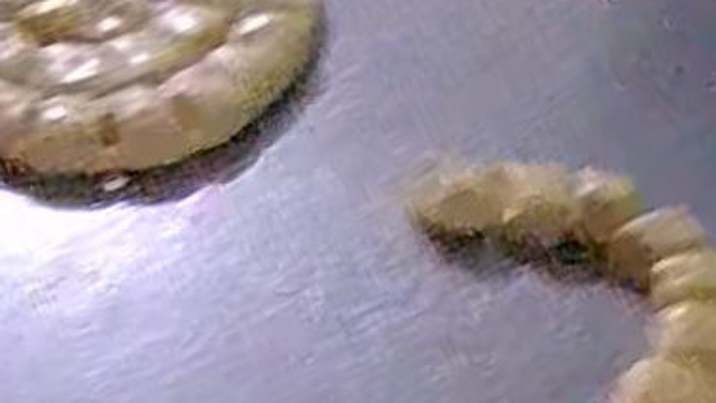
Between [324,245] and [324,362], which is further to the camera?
[324,245]

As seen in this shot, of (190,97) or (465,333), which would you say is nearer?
(465,333)

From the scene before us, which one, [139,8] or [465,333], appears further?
[139,8]

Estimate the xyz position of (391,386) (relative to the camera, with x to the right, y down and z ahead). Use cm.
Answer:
(1.5, 8.4, 58.8)

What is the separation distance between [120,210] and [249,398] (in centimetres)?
13.8

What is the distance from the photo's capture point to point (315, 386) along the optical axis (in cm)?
57.8

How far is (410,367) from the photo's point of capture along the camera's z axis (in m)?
0.60

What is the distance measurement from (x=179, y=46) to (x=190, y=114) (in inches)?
2.17

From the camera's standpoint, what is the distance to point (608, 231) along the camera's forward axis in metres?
0.66

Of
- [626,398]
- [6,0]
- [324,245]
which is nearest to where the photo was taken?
[626,398]

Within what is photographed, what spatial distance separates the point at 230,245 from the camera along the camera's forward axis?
63.8cm

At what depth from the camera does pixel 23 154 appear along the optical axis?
2.175ft

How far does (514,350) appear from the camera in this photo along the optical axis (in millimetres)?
612

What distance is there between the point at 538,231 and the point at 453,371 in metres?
0.10

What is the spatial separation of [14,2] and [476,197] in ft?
0.98

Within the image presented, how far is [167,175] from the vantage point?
2.224 ft

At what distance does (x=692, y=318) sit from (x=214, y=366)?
0.748 ft

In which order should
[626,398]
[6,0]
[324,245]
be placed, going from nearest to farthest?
[626,398], [324,245], [6,0]

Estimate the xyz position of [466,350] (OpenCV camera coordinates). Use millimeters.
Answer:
(52, 71, 615)

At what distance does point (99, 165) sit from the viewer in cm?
67.6

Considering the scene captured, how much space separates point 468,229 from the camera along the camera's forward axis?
2.202 feet

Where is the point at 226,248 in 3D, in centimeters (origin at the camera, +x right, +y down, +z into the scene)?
(-6.5, 2.3, 63.4)

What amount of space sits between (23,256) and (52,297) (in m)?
0.03
